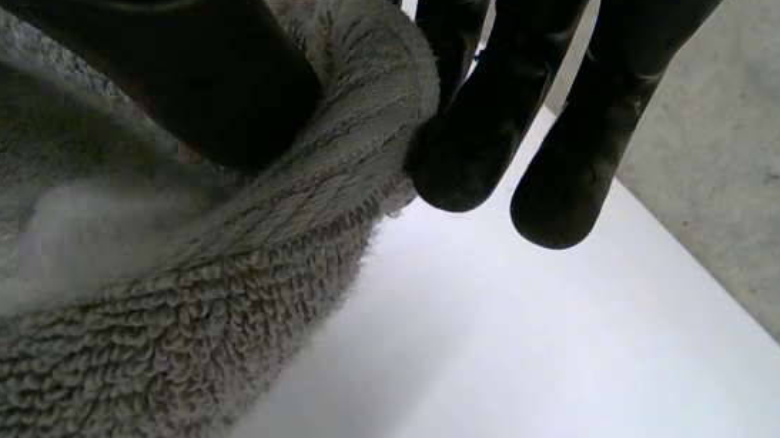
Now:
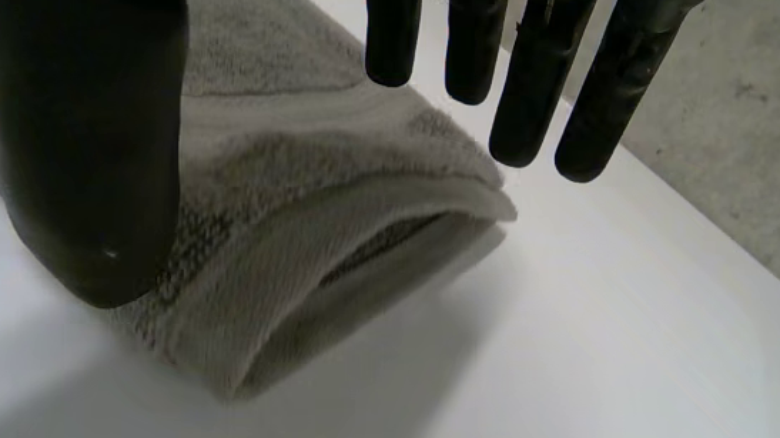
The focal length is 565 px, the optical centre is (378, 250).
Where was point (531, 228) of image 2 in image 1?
[539, 325]
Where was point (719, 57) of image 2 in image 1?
[751, 145]
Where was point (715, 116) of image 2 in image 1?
[742, 198]
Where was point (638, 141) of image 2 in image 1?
[666, 211]
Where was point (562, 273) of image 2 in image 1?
[561, 371]
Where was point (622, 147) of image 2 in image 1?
[651, 215]
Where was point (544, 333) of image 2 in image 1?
[533, 435]
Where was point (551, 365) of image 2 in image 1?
out of view
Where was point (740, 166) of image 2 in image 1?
[762, 247]
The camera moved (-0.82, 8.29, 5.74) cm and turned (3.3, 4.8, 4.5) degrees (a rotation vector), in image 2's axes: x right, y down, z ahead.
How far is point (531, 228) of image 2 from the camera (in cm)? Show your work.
Same point in image 1: (539, 325)
Lens distortion: small
Corrected for the turn = (539, 325) rotated by (-3.3, -4.8, -4.5) degrees = (497, 346)
Parallax in y = 346 - 228 = 118 px
Pixels from centre = 346 - 250 = 96 px
Depth = (focal length * move down - pixels from centre * move ahead) / parallax = (565 * 8.29 - 96 * 5.74) / 118 = (4683.85 - 551.04) / 118 = 4132.81 / 118 = 35.0 cm
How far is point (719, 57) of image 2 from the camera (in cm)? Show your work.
Same point in image 1: (751, 145)
Lens distortion: small
Corrected for the turn = (751, 145) rotated by (-3.3, -4.8, -4.5) degrees = (676, 157)
Parallax in y = 157 - 57 = 100 px
Pixels from centre = 157 - 250 = -93 px
Depth = (focal length * move down - pixels from centre * move ahead) / parallax = (565 * 8.29 - (-93) * 5.74) / 100 = (4683.85 - (-533.82)) / 100 = 5217.67 / 100 = 52.2 cm
